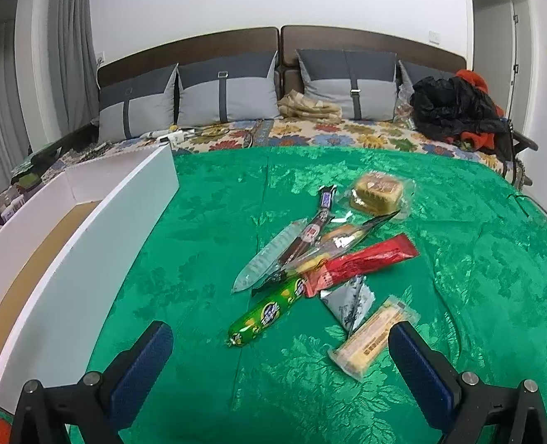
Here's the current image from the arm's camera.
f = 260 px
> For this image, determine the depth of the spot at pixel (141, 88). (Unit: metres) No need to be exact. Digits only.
1.23
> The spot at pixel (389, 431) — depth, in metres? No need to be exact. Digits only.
0.14
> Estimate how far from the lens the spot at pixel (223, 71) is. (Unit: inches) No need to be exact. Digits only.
47
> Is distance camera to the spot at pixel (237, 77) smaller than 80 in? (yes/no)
yes
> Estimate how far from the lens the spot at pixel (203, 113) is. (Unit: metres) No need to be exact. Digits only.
1.24
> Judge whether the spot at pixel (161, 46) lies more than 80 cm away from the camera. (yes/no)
yes
